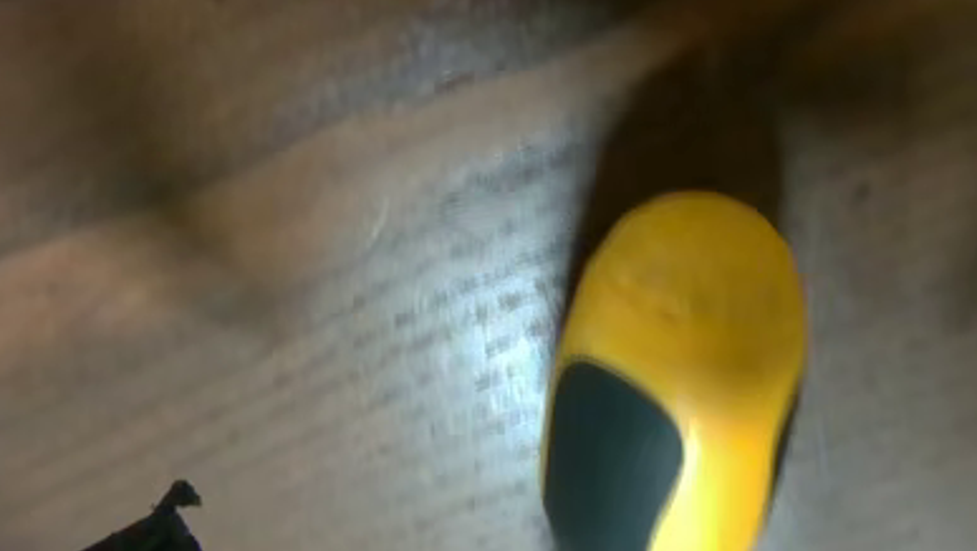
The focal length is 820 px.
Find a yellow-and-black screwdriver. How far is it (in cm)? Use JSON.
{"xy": [677, 372], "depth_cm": 8.4}
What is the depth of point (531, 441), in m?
0.125
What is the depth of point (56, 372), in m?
0.120
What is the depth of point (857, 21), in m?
0.095
